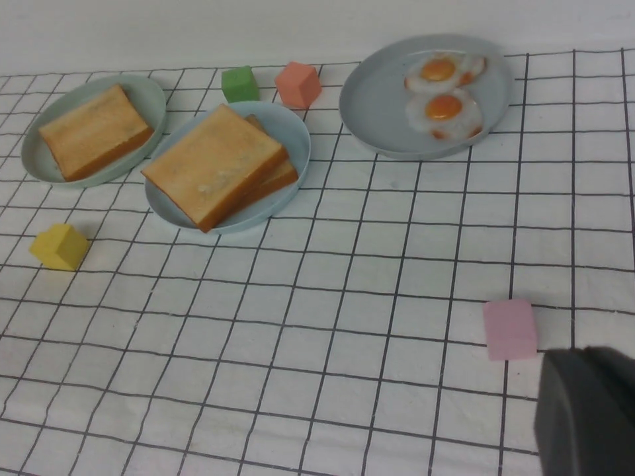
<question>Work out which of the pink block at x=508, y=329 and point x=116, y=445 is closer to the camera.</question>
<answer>the pink block at x=508, y=329</answer>
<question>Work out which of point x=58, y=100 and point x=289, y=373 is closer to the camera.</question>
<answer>point x=289, y=373</answer>
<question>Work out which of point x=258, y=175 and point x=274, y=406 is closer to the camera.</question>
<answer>point x=274, y=406</answer>
